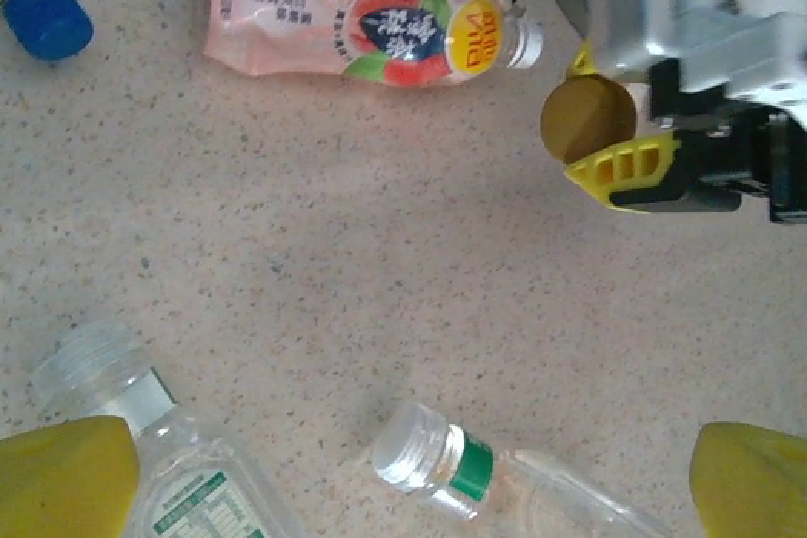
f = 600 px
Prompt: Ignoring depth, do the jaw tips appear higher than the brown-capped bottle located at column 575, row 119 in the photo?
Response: no

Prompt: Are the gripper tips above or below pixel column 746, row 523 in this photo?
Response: above

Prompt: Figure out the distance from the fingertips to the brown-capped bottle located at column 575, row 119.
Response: 8.0 in

